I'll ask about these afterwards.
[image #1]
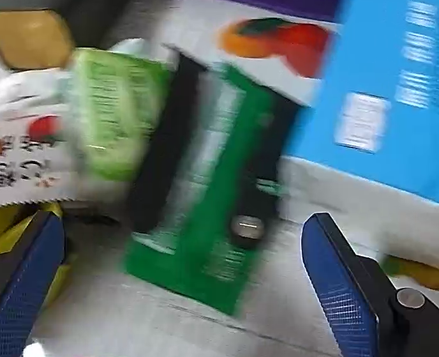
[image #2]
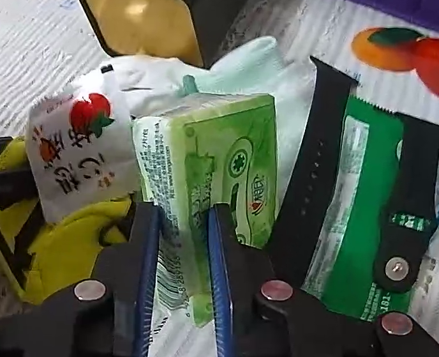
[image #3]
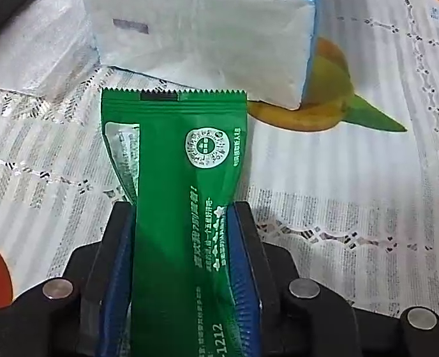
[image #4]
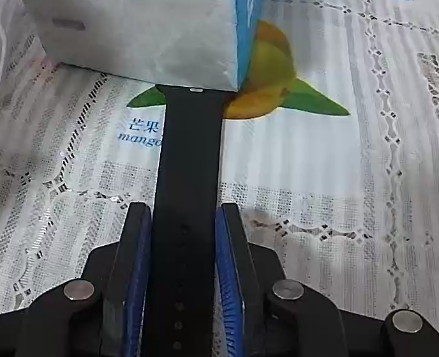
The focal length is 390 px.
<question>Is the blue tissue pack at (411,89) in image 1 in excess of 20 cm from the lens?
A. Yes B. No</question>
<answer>B</answer>
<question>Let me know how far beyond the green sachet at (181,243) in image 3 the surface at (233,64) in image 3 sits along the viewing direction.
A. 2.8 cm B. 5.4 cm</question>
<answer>A</answer>
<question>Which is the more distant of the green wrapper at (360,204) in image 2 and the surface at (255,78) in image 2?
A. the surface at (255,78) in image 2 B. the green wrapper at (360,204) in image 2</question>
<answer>A</answer>
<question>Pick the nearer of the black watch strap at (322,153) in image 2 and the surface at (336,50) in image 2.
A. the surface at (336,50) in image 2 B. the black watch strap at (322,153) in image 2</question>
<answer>B</answer>
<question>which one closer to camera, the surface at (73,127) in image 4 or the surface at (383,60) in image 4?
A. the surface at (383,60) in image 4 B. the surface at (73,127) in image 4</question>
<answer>B</answer>
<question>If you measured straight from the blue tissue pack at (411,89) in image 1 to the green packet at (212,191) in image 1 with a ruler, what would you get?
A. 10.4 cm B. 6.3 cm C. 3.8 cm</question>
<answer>A</answer>
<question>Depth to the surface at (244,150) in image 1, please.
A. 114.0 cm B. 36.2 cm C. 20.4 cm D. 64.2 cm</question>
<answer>C</answer>
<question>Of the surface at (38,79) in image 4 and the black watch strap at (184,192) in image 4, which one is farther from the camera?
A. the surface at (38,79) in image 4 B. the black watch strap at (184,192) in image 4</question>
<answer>A</answer>
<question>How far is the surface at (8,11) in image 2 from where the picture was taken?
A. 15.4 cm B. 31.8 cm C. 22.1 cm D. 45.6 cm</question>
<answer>B</answer>
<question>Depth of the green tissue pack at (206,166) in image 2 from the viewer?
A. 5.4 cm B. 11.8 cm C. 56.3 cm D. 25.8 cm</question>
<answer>B</answer>
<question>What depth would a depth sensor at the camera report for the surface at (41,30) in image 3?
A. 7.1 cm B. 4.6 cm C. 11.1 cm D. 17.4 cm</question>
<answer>D</answer>
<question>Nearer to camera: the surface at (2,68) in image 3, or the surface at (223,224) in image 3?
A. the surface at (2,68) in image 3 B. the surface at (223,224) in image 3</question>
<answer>B</answer>
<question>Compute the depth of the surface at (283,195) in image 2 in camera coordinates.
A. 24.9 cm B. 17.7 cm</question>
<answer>B</answer>
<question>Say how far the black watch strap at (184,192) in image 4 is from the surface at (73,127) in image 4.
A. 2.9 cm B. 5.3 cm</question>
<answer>B</answer>
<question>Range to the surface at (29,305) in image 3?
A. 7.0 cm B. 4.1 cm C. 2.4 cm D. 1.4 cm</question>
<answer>A</answer>
